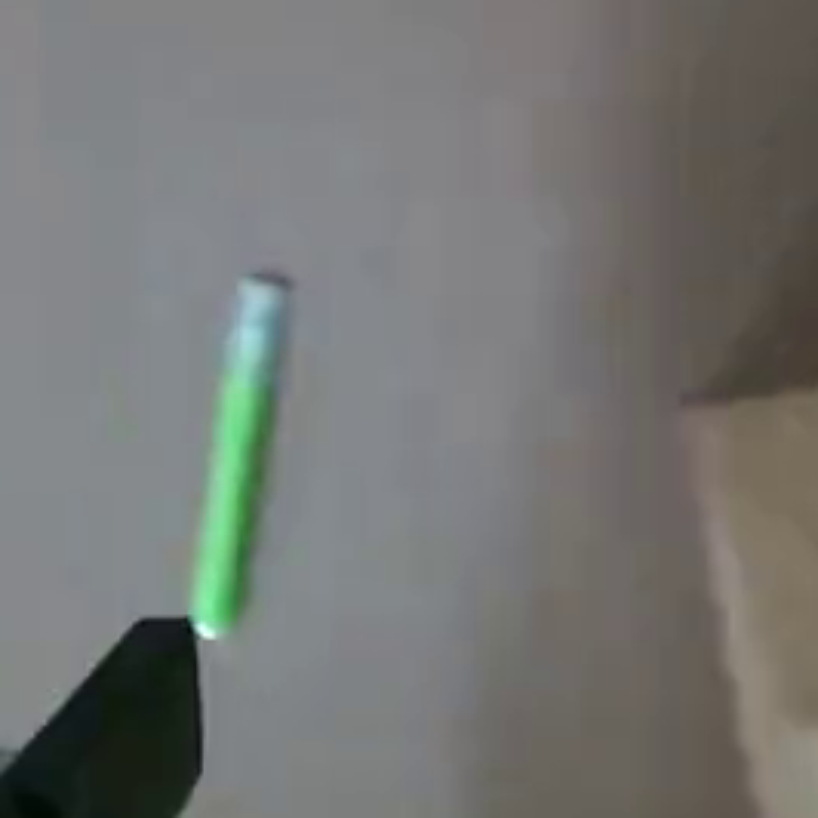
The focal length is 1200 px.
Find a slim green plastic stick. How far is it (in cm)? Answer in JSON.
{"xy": [244, 416], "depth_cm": 41.1}
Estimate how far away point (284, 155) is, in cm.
39.9
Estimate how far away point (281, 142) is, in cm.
39.8
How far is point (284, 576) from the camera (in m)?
0.419
